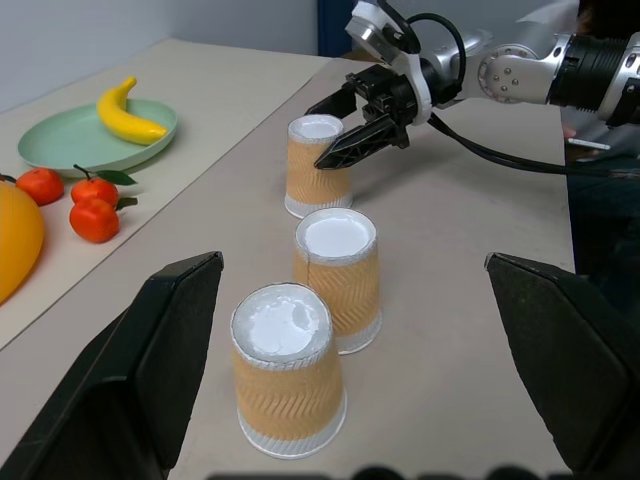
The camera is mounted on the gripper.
Where along the depth axis is pixel (136, 88), counting from the camera in millimetres?
Answer:
670mm
what is distance of pixel (18, 270) to the camera
[millimetres]
Answer:
331mm
Give me the range from the camera to pixel (46, 268). [millimetres]
Answer:
353mm
I need the actual distance from pixel (136, 88) to pixel (18, 270), not the on-screen one. [millimetres]
Answer:
447mm
Which sits further from the lens, pixel (143, 445) or pixel (266, 454)?
Answer:
Pixel (266, 454)
Which is nearer to the camera, would you say: pixel (522, 81) or pixel (613, 466)?
Answer:
Pixel (613, 466)
